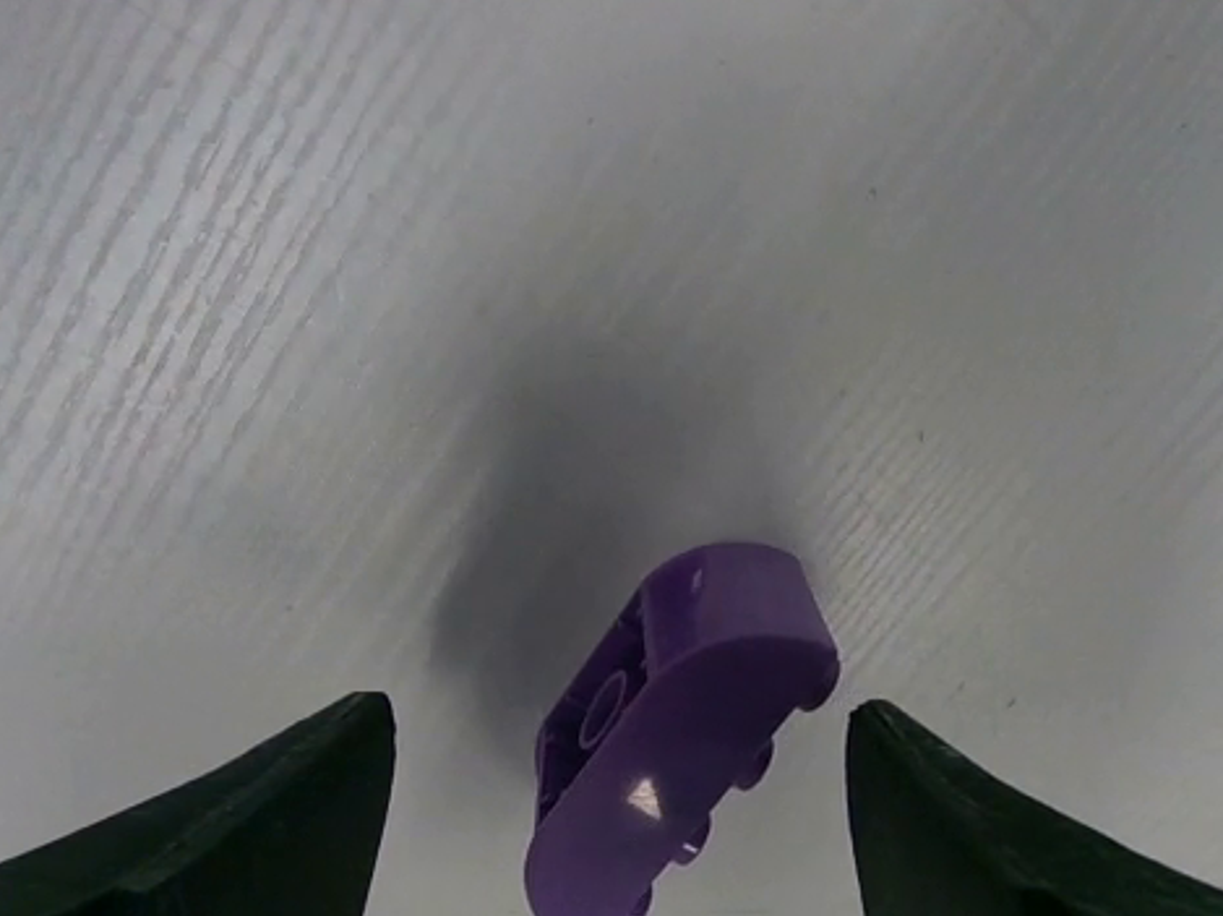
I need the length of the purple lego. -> ~6.1 cm.
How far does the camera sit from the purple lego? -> ~13.5 cm.
